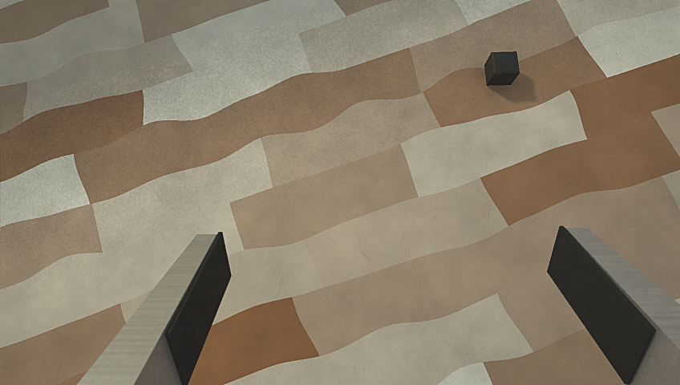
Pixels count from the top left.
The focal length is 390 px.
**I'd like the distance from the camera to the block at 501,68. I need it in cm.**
32.8 cm.

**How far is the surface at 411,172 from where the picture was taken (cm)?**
33.2 cm.

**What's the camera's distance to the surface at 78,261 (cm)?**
32.5 cm.

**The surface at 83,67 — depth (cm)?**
37.2 cm.

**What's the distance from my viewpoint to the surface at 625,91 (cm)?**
34.2 cm.

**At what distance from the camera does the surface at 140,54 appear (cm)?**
37.3 cm.

